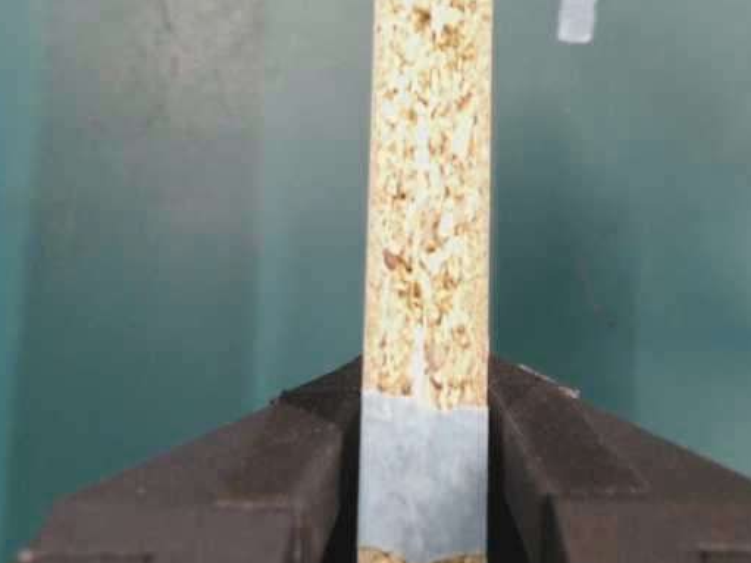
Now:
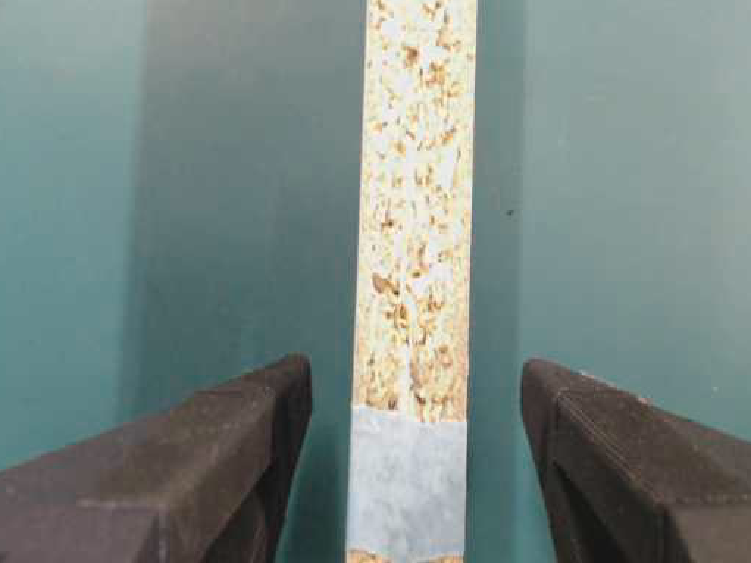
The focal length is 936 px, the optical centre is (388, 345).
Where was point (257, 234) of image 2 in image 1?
hidden
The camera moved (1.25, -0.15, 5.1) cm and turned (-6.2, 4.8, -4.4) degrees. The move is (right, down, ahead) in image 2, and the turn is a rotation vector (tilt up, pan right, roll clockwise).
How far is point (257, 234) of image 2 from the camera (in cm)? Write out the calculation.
Same point in image 1: hidden, so can't triangulate
Depth ≈ 17.4 cm
